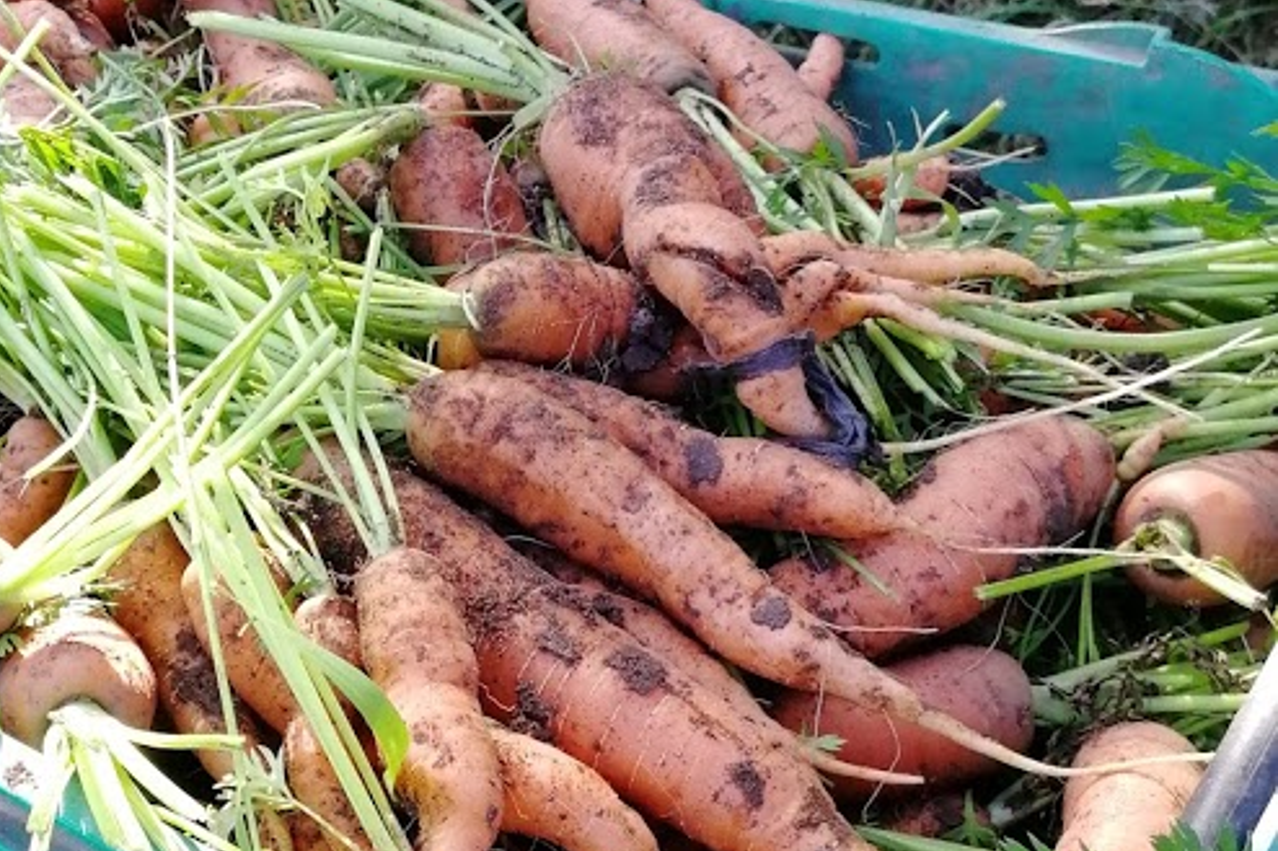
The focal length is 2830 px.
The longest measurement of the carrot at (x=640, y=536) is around 21.0 centimeters.
